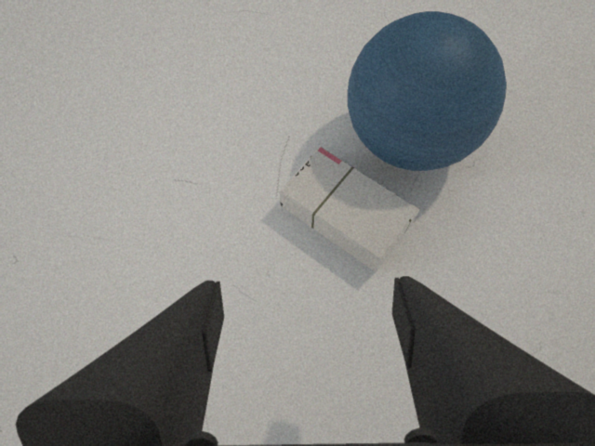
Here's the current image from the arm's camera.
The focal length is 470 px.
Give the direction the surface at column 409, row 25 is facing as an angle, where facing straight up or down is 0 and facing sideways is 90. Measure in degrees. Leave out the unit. 26
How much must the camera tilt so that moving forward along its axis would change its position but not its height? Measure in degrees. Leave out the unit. 66
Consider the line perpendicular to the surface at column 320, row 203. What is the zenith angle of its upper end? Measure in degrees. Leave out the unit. 0
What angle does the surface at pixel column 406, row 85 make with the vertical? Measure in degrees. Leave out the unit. 52
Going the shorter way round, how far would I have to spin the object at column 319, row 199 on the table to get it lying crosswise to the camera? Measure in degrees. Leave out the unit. 38
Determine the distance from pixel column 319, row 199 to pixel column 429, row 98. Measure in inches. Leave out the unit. 2.3
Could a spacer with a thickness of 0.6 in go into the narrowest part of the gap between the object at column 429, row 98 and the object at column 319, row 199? no
